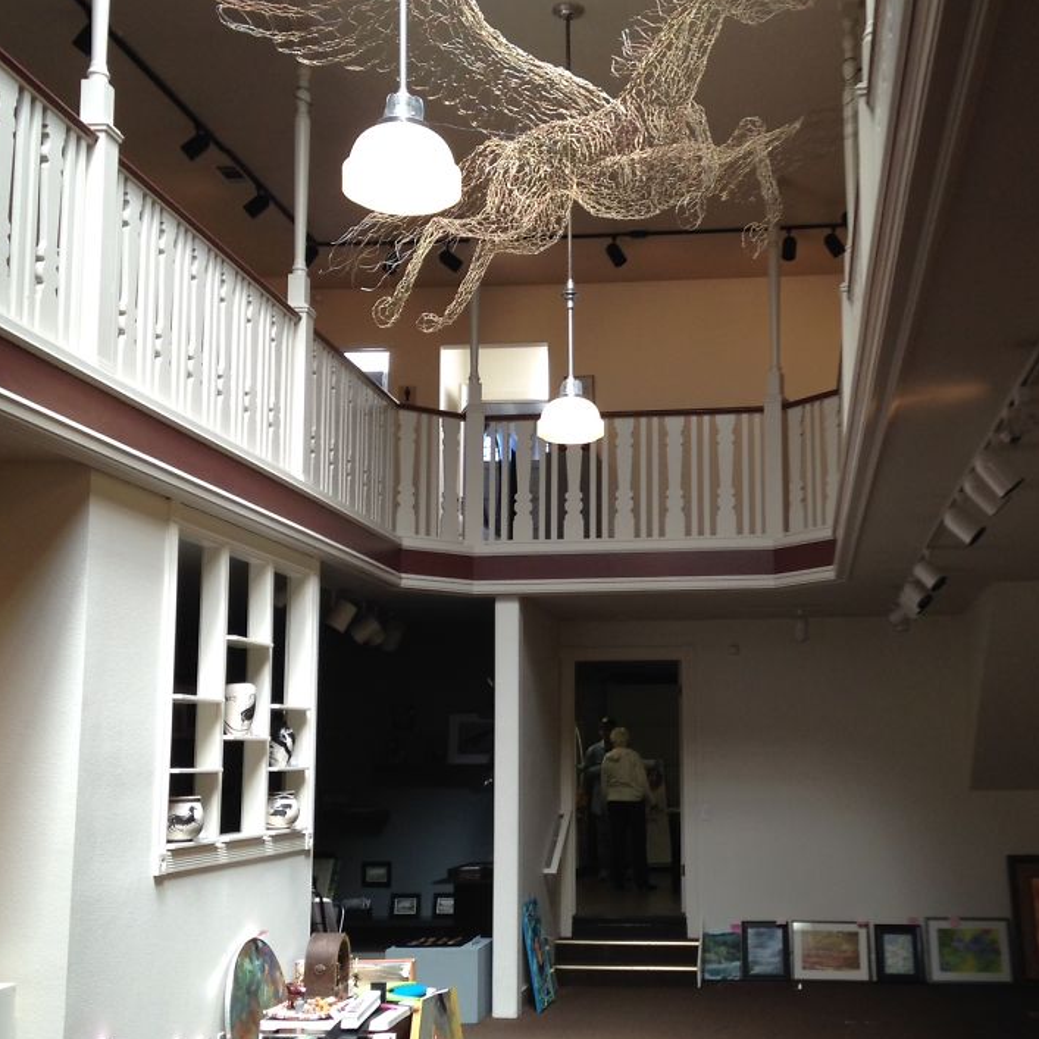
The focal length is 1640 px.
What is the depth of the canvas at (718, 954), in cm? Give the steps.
Edges: (720, 930), (720, 983)
Physical size ≈ 42.5 cm
Apparent size = 983 - 930 = 53 px
Distance = focal length × physical size / apparent size = 1640 × 42.5 / 53 = 1315.1 cm
